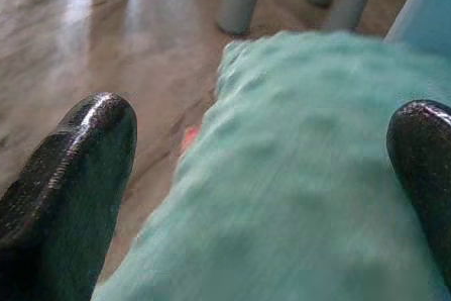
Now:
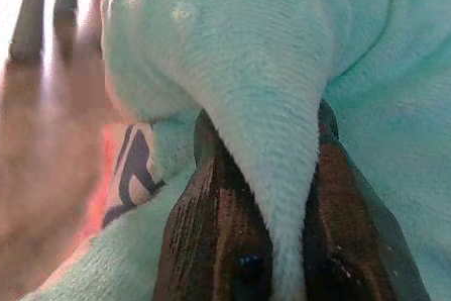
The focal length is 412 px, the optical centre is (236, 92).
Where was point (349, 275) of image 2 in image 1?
on the gripper
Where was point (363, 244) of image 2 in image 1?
on the gripper
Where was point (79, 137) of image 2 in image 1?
[164, 70]
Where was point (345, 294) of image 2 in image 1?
on the gripper
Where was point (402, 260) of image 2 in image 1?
on the gripper
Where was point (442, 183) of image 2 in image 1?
out of view
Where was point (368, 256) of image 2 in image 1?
on the gripper
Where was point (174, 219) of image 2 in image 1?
on the gripper
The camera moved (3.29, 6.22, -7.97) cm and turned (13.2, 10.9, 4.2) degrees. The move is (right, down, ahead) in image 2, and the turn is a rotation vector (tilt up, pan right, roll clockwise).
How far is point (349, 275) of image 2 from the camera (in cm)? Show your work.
Same point in image 1: it moves with the camera, so can't triangulate
Depth ~ 5.5 cm
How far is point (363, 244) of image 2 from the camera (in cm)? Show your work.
Same point in image 1: it moves with the camera, so can't triangulate
Depth ~ 5.7 cm
